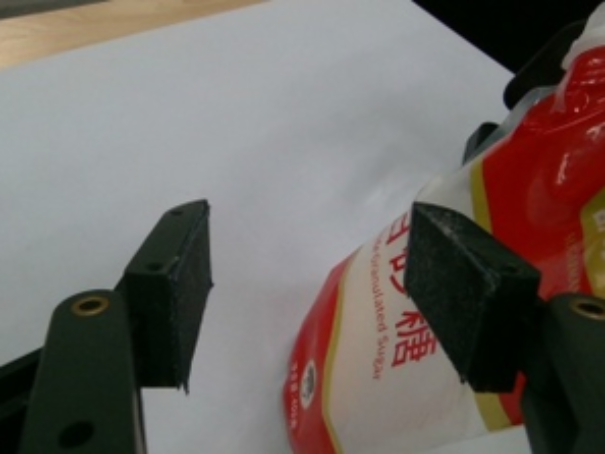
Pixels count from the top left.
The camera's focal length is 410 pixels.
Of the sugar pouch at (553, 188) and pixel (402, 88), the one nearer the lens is the sugar pouch at (553, 188).
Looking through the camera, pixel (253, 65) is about 38.8 cm away.
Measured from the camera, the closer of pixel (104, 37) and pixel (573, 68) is pixel (573, 68).
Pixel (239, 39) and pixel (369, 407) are 37.0 cm apart.
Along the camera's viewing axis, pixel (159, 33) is 36.6 cm out.
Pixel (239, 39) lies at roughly 40.4 cm from the camera.
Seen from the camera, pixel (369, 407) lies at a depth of 14.7 cm.
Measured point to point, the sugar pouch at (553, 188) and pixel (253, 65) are 32.7 cm apart.
